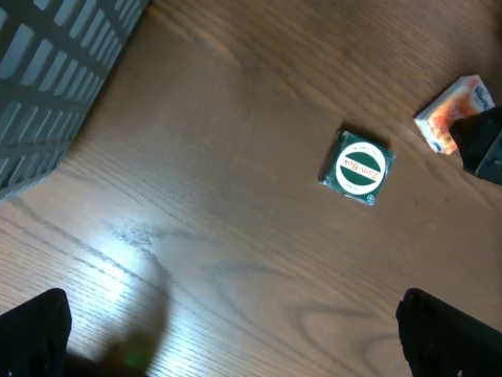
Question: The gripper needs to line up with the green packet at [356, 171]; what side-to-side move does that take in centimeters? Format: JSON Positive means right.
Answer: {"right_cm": 13.3}

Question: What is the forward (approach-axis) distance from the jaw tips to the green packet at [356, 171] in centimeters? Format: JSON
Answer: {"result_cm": 26.3}

